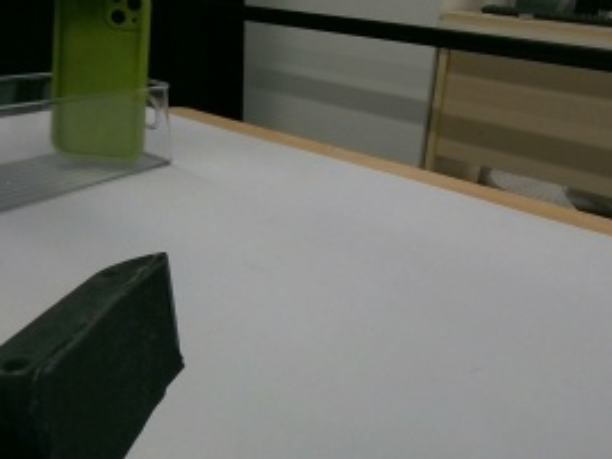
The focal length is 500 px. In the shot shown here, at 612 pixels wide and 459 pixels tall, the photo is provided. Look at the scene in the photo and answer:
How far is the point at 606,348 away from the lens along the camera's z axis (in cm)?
25.1

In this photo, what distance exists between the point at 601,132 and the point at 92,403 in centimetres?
146.0

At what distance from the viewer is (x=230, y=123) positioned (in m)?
0.71

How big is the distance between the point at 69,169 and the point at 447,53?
1.28 m

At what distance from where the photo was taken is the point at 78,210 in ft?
1.28

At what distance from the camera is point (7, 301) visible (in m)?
0.28

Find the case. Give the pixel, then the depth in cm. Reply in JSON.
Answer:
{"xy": [98, 64], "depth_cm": 46.4}

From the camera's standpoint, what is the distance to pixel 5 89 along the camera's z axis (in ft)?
1.46

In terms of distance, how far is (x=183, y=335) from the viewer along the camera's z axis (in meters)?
0.26

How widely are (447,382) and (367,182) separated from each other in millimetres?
263

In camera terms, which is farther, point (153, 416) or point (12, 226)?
point (12, 226)

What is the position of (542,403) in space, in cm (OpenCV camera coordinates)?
(11.0, 8.1, 21.5)

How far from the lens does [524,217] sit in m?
0.41

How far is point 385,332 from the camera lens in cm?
26.2

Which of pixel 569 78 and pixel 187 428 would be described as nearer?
pixel 187 428

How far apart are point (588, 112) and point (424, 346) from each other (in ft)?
4.17

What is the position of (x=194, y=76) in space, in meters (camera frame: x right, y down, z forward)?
(-0.328, -0.461, 1.537)
